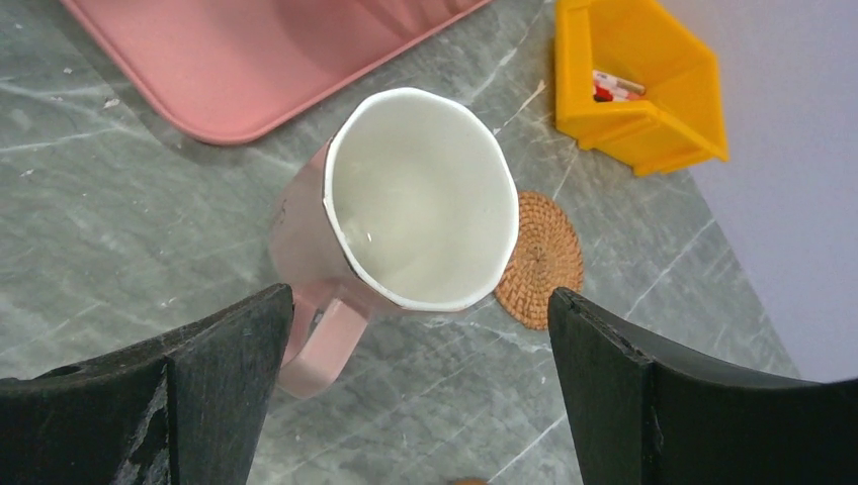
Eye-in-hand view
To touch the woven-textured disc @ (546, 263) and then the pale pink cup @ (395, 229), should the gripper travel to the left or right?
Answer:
left
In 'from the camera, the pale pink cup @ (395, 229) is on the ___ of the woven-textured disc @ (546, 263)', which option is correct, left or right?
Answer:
left
